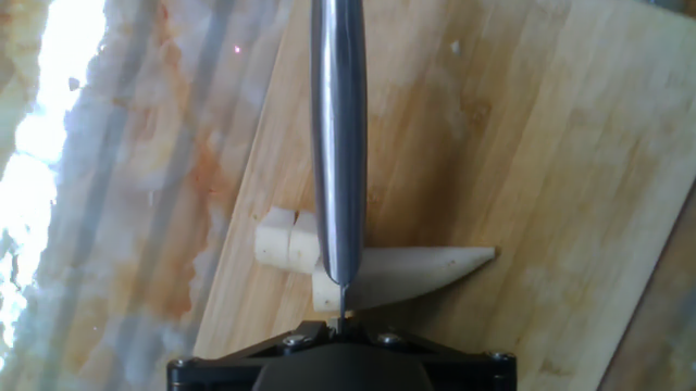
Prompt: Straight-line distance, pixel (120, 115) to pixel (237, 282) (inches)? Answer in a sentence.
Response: It comes to 4.6 in.

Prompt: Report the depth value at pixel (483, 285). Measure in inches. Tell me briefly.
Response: Around 11.2 in.

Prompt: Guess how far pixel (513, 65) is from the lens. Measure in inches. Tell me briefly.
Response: Approximately 10.3 in.

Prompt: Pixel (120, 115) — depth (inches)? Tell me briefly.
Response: 11.2 in from the camera.

